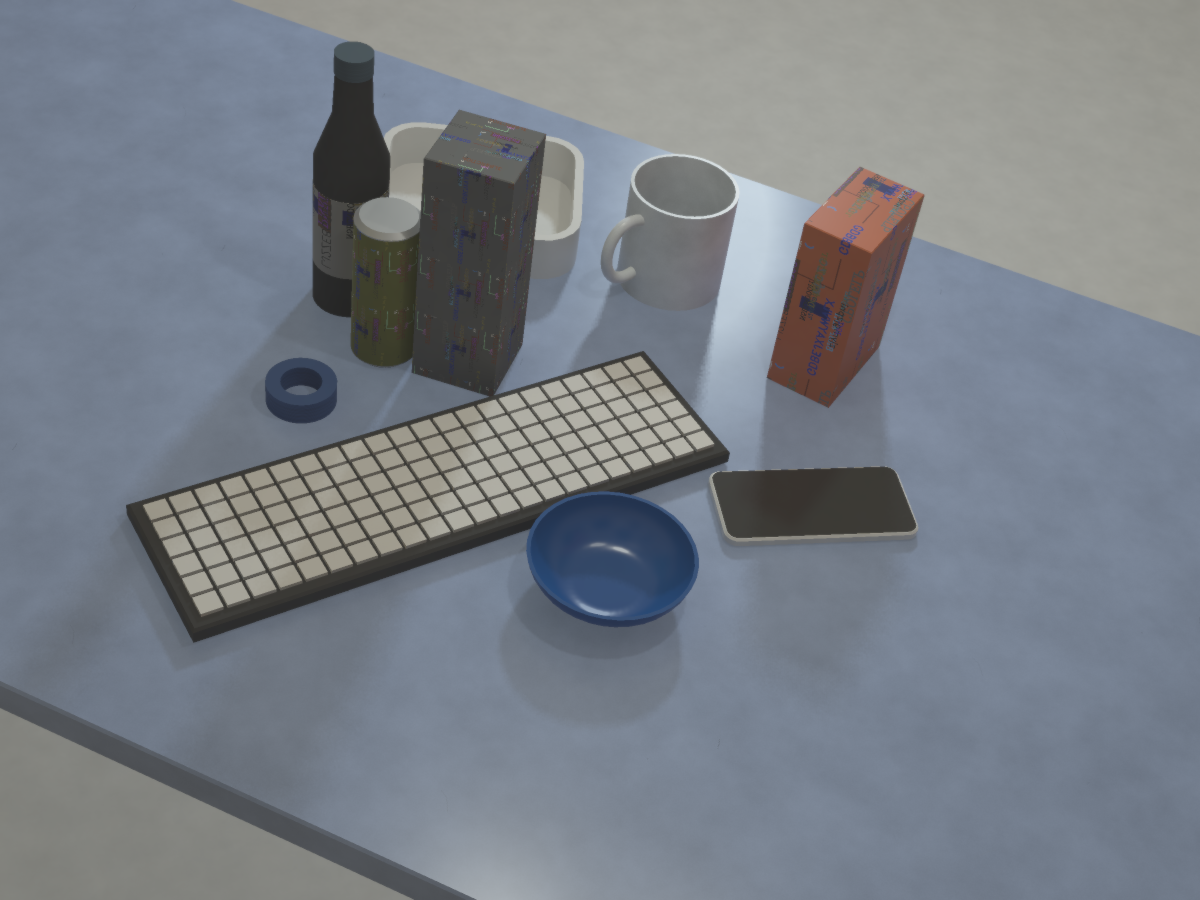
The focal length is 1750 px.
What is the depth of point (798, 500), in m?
1.33
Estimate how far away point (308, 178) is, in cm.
156.9
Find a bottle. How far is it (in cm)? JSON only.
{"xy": [345, 175], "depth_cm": 134.2}
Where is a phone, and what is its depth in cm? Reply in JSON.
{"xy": [811, 506], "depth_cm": 133.1}
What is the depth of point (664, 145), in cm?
308.7
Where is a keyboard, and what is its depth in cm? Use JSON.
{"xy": [415, 492], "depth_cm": 128.1}
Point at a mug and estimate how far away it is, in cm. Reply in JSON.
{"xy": [670, 243], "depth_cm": 144.6}
